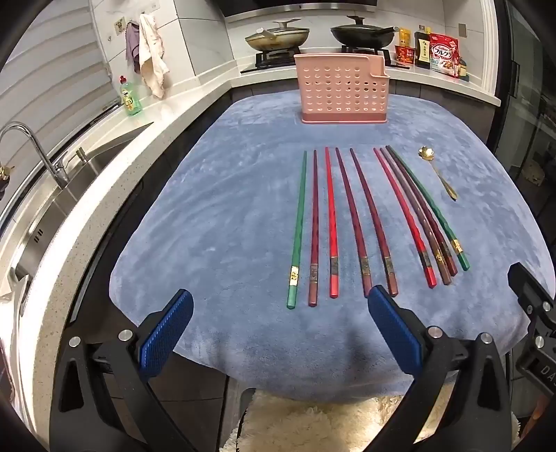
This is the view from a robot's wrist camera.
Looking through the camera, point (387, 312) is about 87 mm away.
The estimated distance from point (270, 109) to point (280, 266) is 445 mm.
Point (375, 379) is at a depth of 125 mm.
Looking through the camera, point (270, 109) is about 493 mm away.
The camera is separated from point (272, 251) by 218 mm.
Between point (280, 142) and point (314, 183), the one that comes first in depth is point (314, 183).
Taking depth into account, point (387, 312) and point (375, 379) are 93 mm apart.
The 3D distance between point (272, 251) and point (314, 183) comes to 112 mm.
